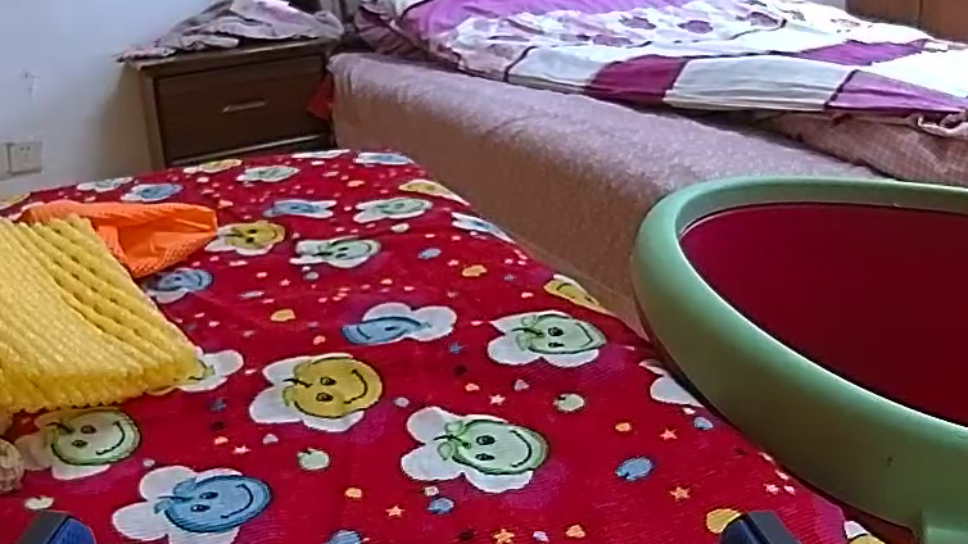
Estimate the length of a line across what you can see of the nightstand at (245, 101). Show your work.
Real span ~ 38.5 cm
Edge pixels: (153, 114), (319, 91)
Span in pixels = sqrt((319 - 153)**2 + (114 - 91)**2) = 168 px
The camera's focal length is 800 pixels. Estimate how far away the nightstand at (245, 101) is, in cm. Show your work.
Distance = focal length * real span / span in pixels = 800 * 38.5 / 168 = 183.3 cm
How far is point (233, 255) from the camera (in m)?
0.352
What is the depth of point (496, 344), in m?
0.245
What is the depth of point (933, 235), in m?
0.331
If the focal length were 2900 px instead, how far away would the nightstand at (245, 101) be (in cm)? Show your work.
Distance = focal length * real span / span in pixels = 2900 * 38.5 / 168 = 664.6 cm
